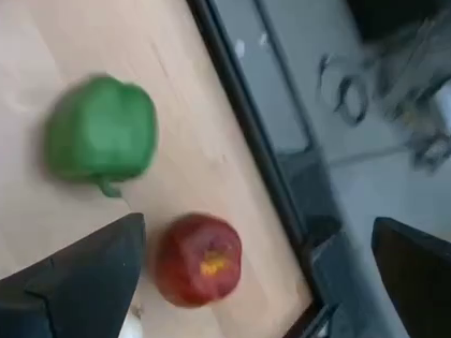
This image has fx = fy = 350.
After swapping the red apple with the green pepper at (101, 130), is the red apple on the left or right side of the green pepper at (101, 130), as seen by the camera?
=> left
Seen from the camera, does reaching the green pepper at (101, 130) from its left put the hand between the red apple and the green pepper at (101, 130)?
=> no
If a gradient fades the image to black at its top edge, which of the green pepper at (101, 130) or the red apple would be dimmed more?
=> the green pepper
